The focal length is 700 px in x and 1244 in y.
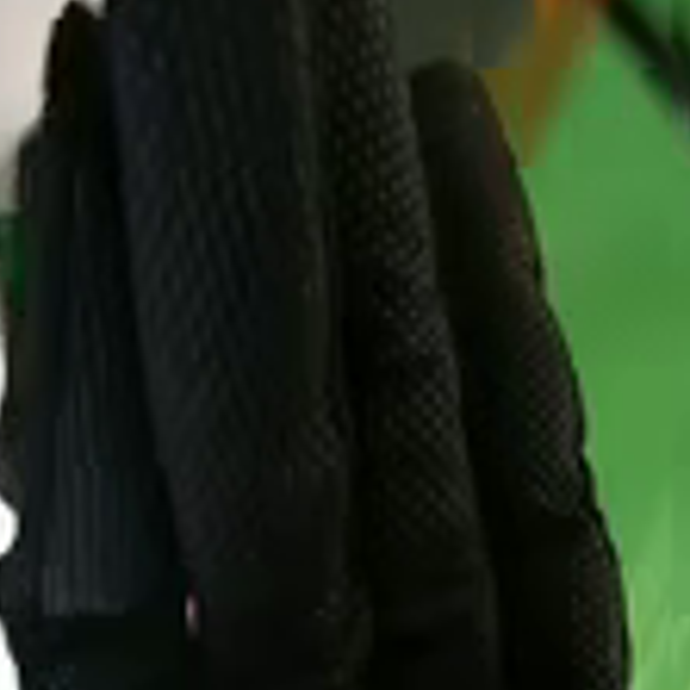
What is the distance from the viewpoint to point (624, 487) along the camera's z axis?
124.8 cm

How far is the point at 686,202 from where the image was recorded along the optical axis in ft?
4.00

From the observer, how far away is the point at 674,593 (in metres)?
1.21

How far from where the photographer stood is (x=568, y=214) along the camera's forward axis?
1295 mm

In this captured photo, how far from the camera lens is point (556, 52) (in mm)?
479

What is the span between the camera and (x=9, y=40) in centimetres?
16.9

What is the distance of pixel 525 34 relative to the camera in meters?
0.42

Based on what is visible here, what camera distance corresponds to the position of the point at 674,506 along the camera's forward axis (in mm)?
1215
